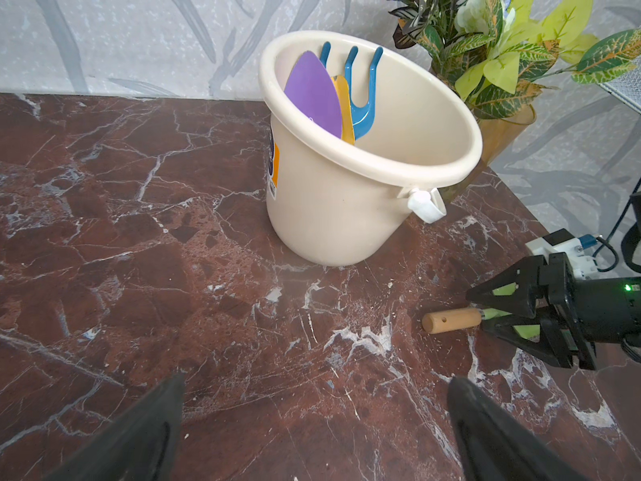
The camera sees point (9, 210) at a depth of 27.8 cm.
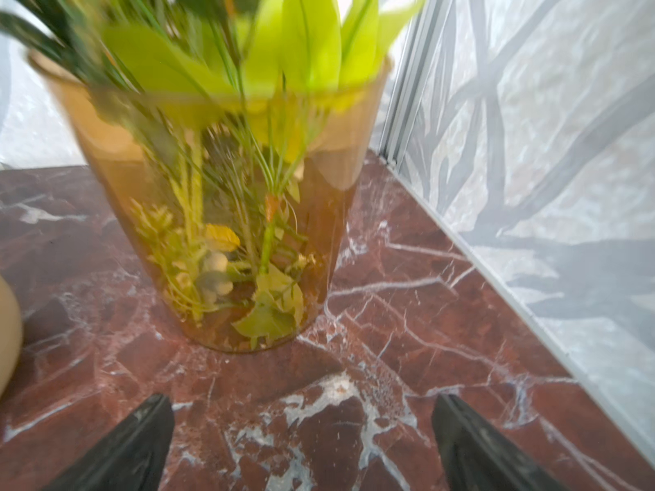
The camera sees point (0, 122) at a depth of 31.1 cm.
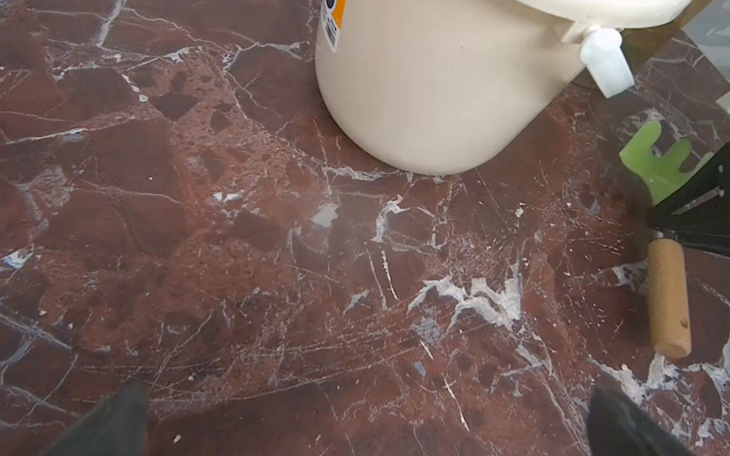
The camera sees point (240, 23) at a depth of 35.9 cm.
